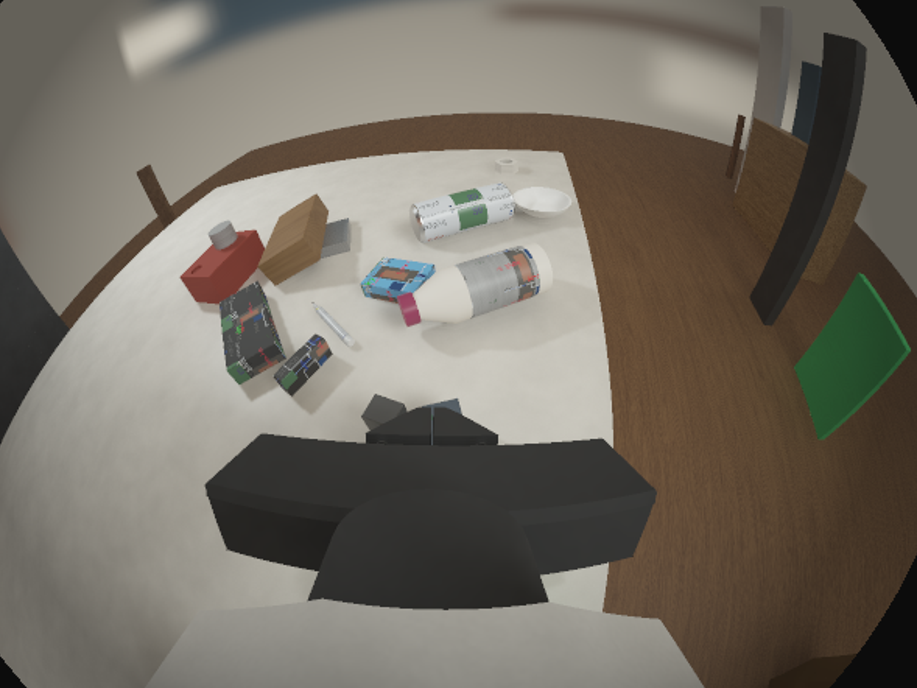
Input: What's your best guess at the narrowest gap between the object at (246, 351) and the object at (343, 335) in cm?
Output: 5.0
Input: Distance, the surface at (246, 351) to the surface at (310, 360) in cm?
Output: 7.4
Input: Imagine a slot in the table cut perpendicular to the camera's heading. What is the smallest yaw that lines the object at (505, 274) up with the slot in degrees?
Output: 22
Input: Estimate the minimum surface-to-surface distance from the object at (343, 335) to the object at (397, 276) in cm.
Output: 4.5
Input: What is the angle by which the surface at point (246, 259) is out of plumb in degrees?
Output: 0
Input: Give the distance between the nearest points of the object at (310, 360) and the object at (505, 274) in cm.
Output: 7.6
